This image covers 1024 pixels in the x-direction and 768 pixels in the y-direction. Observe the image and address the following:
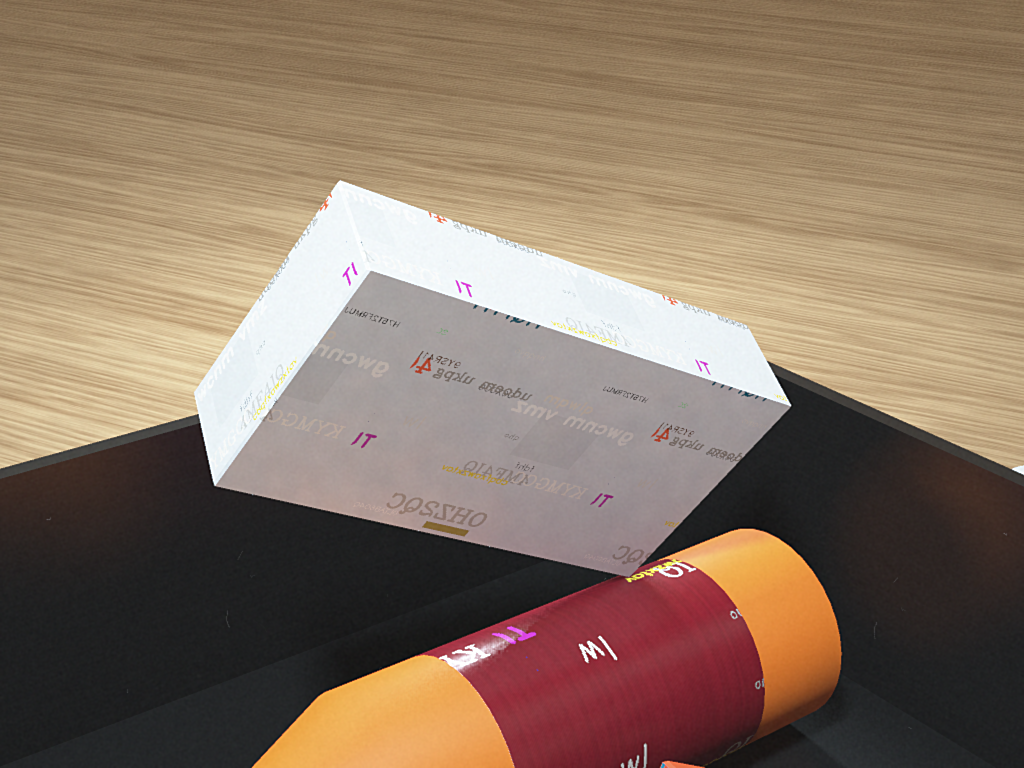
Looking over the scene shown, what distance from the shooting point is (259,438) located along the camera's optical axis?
50.6 centimetres

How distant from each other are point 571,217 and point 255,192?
25.0 centimetres

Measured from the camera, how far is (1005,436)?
0.904 meters

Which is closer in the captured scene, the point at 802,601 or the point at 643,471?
the point at 643,471

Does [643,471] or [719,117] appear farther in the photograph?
[719,117]

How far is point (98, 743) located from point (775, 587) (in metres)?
0.265

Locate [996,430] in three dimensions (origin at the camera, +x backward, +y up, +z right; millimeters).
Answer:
(-910, -25, 264)

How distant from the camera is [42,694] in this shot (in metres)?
0.629

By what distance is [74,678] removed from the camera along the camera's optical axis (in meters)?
0.635

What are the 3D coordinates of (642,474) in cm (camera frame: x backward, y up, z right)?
(-57.2, -3.1, 4.5)

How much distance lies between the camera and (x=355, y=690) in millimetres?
545

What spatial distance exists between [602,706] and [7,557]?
0.220m

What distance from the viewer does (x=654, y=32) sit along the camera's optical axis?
1841mm

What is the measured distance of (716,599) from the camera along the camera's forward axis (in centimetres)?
60.2

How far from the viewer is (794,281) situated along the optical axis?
3.681 feet

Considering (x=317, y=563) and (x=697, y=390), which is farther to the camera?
(x=317, y=563)

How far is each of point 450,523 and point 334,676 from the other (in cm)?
15.2
